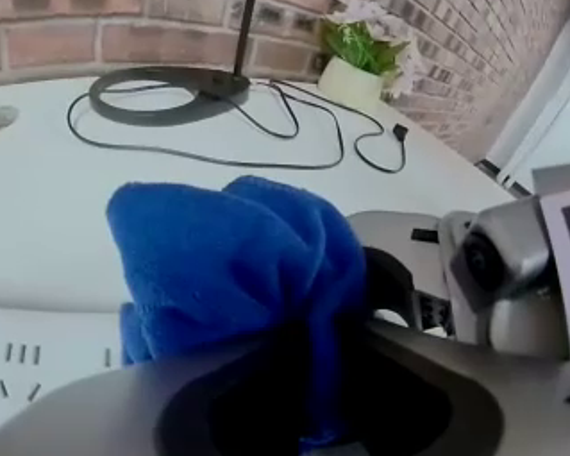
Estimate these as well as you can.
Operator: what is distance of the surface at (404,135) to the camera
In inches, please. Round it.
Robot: 17 inches.
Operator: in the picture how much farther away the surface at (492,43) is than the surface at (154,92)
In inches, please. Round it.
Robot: 21 inches.
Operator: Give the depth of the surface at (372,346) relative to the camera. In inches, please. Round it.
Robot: 3 inches.
